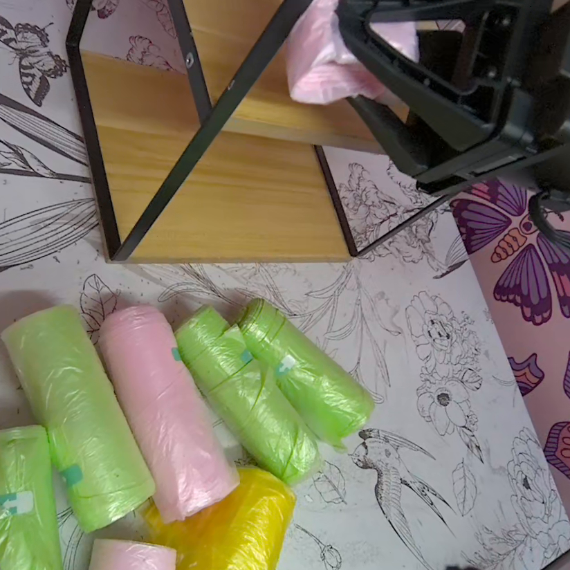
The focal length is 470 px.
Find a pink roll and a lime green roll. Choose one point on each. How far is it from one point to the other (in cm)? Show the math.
Pink roll: pixel (164, 409), depth: about 31.8 cm
Lime green roll: pixel (331, 400), depth: about 39.7 cm
Difference across the image: about 13.2 cm
Depth difference = 39.7 - 31.8 = 7.9 cm
Straight-line distance = sqrt(difference across the image^2 + depth difference^2) = sqrt(13.2^2 + 7.9^2) = 15.4 cm
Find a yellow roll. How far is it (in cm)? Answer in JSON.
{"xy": [225, 541], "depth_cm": 31.1}
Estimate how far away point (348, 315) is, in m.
0.510
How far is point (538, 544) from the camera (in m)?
0.547
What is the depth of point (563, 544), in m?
0.570
